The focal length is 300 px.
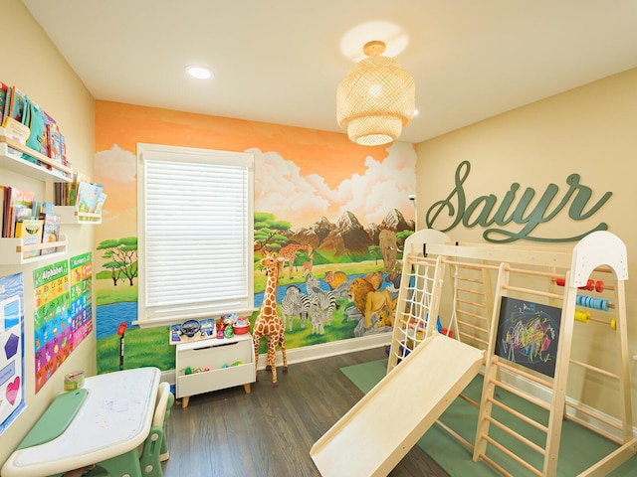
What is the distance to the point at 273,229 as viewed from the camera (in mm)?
3078

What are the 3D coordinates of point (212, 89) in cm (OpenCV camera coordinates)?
(-81, -114, 230)

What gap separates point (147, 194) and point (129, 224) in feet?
0.98

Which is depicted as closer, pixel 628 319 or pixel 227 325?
pixel 628 319

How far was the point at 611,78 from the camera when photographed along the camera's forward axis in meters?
2.10

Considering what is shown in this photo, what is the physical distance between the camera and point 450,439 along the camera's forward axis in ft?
6.97

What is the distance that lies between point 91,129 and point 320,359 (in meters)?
3.01

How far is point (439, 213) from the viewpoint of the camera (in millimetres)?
3559

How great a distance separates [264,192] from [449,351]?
2147 mm

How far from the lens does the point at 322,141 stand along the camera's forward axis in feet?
10.8

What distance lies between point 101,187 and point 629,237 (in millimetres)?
3593

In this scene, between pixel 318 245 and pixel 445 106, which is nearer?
pixel 445 106

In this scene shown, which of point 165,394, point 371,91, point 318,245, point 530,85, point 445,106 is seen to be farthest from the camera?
point 318,245

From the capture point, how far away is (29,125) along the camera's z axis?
127 centimetres

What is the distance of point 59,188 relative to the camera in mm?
1751

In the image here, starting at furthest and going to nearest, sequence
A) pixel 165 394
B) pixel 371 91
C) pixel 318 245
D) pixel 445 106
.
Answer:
pixel 318 245 → pixel 445 106 → pixel 165 394 → pixel 371 91

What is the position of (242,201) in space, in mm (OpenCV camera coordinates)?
(-745, -365, 2939)

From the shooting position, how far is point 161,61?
1.90 meters

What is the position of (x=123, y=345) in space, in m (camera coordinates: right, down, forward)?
(-1.66, 0.92, 2.57)

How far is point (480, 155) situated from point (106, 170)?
136 inches

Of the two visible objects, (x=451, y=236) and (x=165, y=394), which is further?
(x=451, y=236)

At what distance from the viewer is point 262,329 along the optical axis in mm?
2869

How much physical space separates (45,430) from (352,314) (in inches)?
107
